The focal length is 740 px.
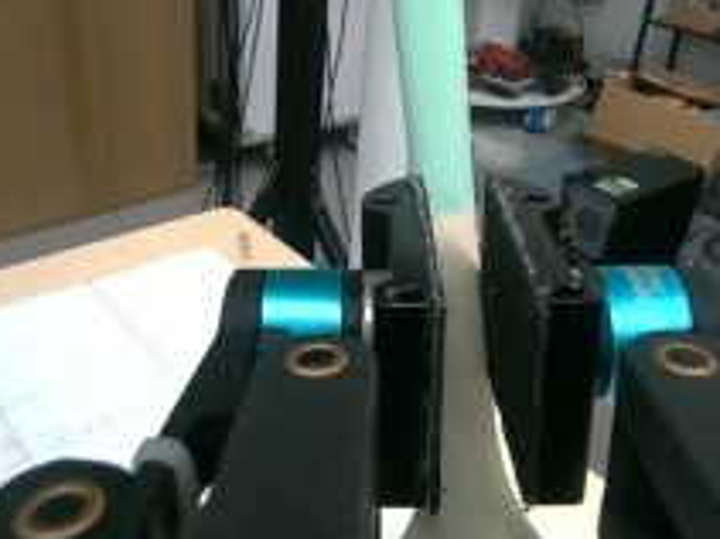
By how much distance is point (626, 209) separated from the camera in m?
1.674

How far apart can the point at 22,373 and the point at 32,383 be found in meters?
0.018

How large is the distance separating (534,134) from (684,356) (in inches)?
117.42

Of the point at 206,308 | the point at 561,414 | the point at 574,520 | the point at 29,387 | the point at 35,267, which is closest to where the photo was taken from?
the point at 561,414

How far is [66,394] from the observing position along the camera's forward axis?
0.610 meters

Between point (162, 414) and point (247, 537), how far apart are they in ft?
1.884

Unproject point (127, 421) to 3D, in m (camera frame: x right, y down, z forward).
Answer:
(-0.178, 0.116, 0.587)

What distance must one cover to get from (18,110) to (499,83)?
1884mm

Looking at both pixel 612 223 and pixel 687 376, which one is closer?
pixel 687 376

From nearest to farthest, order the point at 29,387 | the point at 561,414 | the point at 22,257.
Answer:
the point at 561,414
the point at 29,387
the point at 22,257

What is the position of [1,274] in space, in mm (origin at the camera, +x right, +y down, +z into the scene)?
(-365, 4, 767)

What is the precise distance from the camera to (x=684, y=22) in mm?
2804

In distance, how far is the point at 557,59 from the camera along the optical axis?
3235 millimetres

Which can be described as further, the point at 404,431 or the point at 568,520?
the point at 568,520

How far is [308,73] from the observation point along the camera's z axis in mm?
1536

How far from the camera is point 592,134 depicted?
9.037 ft

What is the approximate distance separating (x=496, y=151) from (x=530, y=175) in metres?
0.215

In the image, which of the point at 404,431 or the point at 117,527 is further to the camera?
the point at 404,431

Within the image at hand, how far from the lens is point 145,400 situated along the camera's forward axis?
608 mm

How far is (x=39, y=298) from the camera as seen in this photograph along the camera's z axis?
718 millimetres

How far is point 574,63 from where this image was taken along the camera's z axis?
10.527 ft

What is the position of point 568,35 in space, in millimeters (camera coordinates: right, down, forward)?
(935, -1047, 3229)

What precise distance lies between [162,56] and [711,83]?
2172 mm
